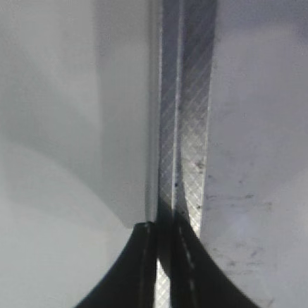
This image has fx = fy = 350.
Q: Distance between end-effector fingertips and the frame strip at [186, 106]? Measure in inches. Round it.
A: about 2 in
